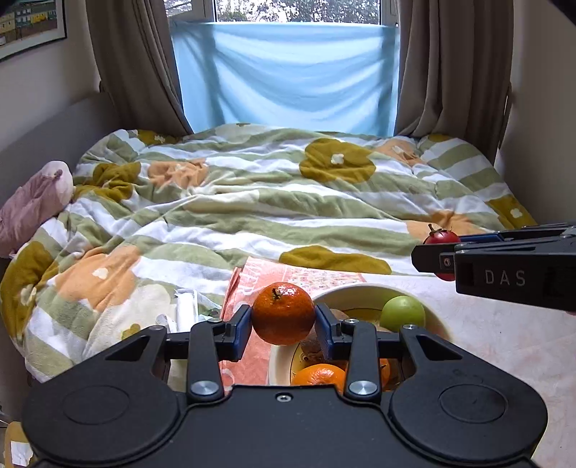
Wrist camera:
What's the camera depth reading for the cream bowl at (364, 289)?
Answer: 11.6 in.
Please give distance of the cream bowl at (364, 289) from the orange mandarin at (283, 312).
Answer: 7.3 in.
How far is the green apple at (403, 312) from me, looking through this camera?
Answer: 9.7 in.
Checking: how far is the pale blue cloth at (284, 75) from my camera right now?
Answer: 45.9 in.
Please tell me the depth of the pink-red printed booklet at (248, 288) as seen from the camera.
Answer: 13.4 in.
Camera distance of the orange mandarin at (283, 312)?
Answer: 5.2 in.
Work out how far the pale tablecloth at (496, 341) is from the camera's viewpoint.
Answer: 9.9 in.
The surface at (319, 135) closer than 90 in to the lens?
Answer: Yes.
